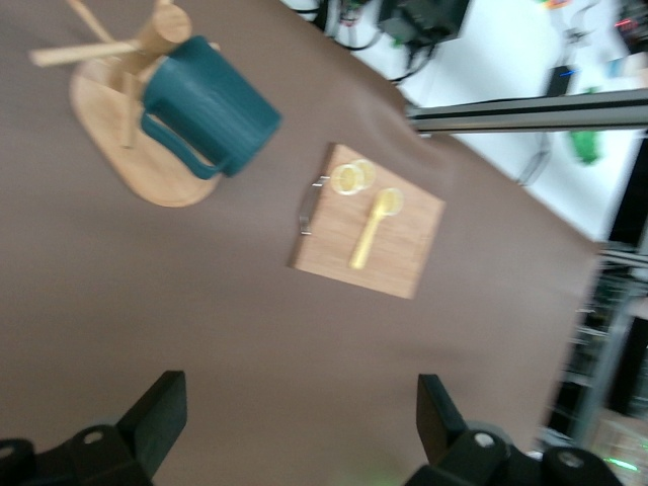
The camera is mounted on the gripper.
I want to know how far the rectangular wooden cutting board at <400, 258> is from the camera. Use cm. 86.1 cm.
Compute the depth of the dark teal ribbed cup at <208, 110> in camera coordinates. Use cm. Its depth is about 32.1 cm.
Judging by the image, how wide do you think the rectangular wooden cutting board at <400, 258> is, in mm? Roughly 237 mm.
